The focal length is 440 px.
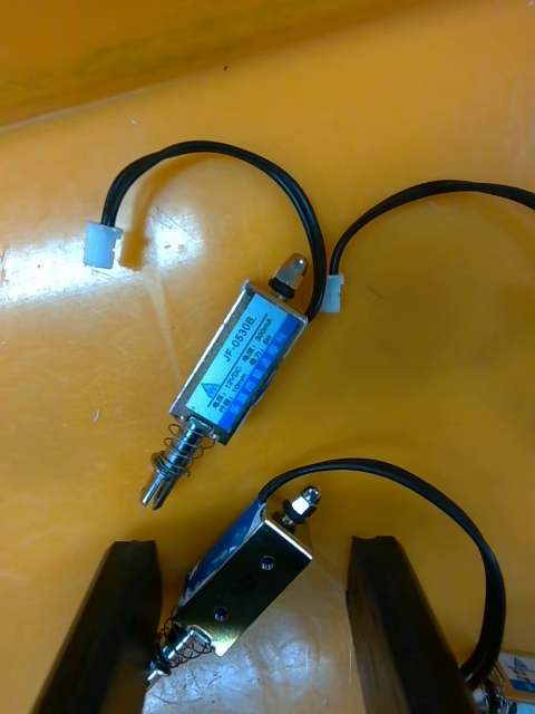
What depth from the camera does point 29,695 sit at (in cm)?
10.7

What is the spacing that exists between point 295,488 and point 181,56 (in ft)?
0.313

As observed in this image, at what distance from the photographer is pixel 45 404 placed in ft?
0.326

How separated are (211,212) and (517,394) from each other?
0.081 metres

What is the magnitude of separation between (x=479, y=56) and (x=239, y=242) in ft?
0.211

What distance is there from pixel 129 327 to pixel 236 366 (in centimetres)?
2.9

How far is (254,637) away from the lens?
0.106 m

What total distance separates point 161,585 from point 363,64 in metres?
0.125

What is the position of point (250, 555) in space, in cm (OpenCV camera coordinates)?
(-0.1, 4.4, 9.1)

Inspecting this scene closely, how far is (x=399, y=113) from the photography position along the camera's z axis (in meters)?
0.093

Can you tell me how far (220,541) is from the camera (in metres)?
0.101

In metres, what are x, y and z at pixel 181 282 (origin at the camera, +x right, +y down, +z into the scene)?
(-0.017, -0.014, 0.097)

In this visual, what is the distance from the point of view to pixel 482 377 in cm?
9.9

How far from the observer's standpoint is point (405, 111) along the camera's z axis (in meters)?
0.093

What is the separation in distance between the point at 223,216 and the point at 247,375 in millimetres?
36

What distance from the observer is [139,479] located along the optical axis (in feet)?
0.333

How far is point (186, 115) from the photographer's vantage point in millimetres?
92

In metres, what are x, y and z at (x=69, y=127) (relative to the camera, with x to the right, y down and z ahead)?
(-0.040, -0.046, 0.092)
